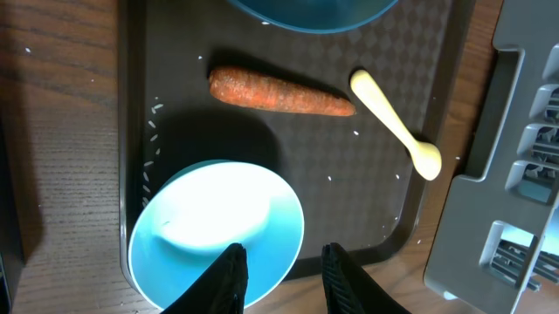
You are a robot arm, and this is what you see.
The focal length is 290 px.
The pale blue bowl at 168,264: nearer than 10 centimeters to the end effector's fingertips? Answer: No.
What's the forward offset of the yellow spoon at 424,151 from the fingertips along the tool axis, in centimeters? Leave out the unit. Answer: 19.5
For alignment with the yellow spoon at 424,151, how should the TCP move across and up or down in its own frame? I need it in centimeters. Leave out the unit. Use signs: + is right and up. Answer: +14.7, -5.1
